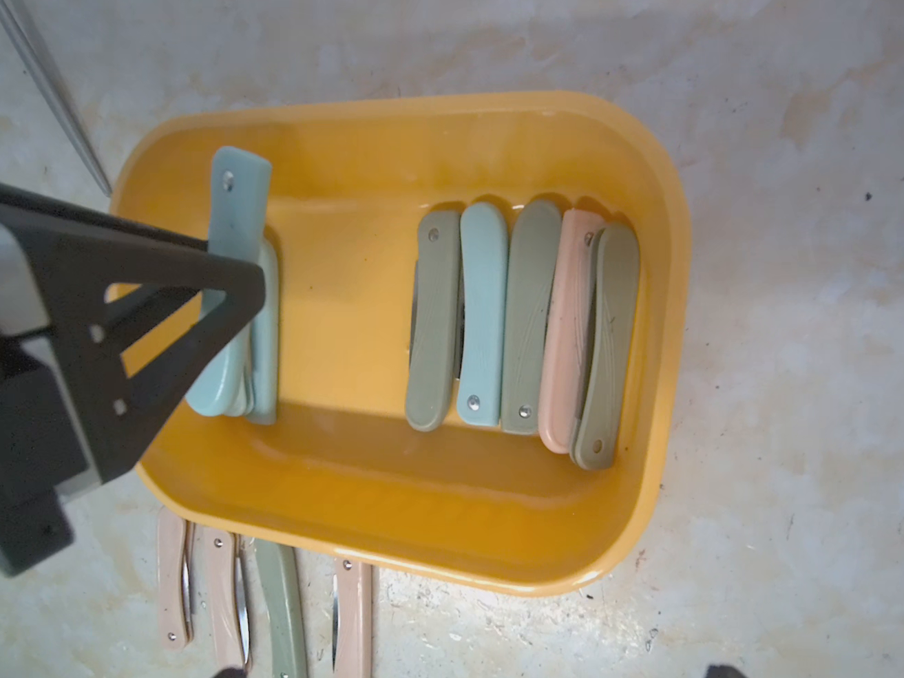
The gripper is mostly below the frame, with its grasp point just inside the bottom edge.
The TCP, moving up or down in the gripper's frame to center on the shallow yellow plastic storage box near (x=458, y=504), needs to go 57 mm down.
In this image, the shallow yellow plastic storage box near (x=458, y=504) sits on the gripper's left.
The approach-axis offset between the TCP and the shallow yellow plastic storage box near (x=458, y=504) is 124 mm.
